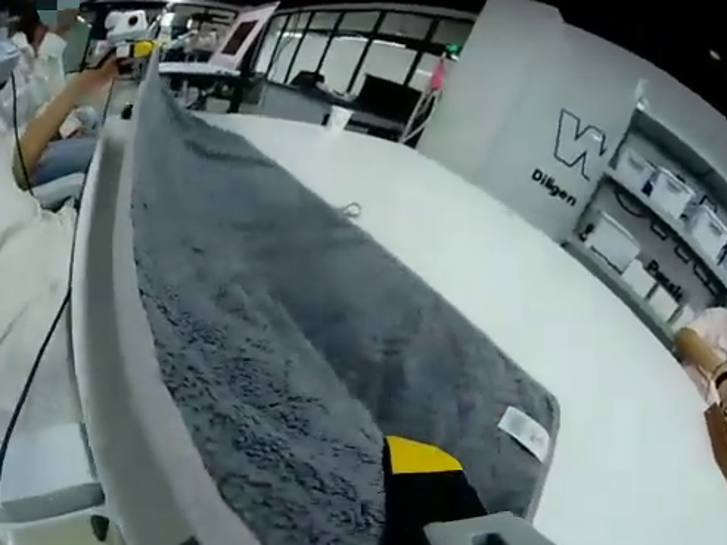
Answer this for the image: the table located at (510, 282) closer to the camera than the white label located at (522, 432)? Nope.
how far is the towel located at (304, 355) from the white label located at (522, 432) in real life
Give it in cm. Just the number. 17.9
The table located at (510, 282) to the spot at pixel (463, 392), how far, in cm? Just the number. 29.5
distance camera the towel located at (304, 355)
Give it in cm. Just the number. 19.7
Determine the distance from the spot at pixel (521, 508) to the spot at pixel (331, 74). Give it in cm. Just the number. 565.5
Does the spot at pixel (516, 168) or the spot at pixel (244, 212) sit farther from the camera? spot at pixel (516, 168)
